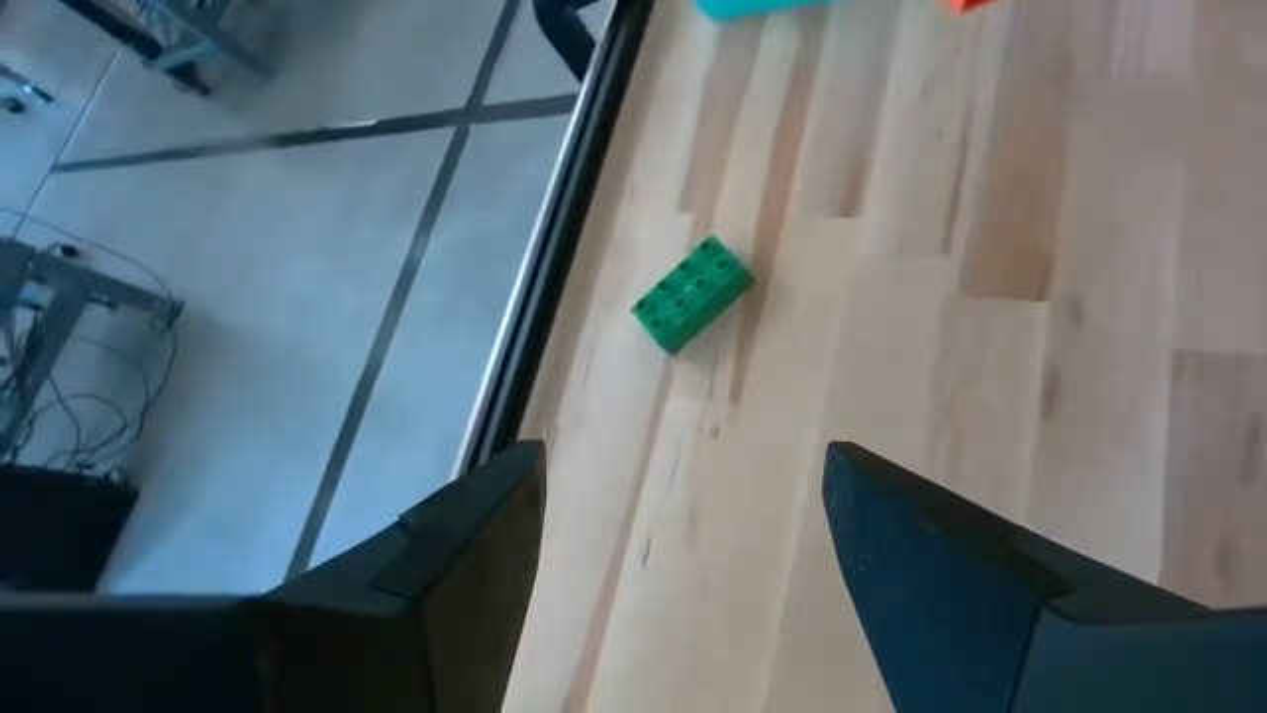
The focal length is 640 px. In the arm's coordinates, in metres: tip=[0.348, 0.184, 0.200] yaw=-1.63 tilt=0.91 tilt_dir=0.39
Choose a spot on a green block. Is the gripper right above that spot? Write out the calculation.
Green block: pixel (691, 294)
Where the gripper would land: (902, 589)
Offset right in the picture ≈ -0.082 m
Offset up in the picture ≈ 0.159 m
Picture right, in the arm's axes = (cos(yaw), sin(yaw)) = (cos(-1.63), sin(-1.63)) = (-0.059, -0.998)
Picture up, in the arm's axes = (-sin(yaw), cos(yaw)) = (0.998, -0.059)
Move = offset right × picture right + offset up × picture up = -0.082 × (-0.059, -0.998) + 0.159 × (0.998, -0.059) = (0.164, 0.072) m
New position = tip + move = (0.348, 0.184) + (0.164, 0.072) = (0.512, 0.256) m
Distance to move = √(0.164² + 0.072²) = 0.179 m
Lined up (within 0.02 m)? 0.179 ≥ 0.02, so no
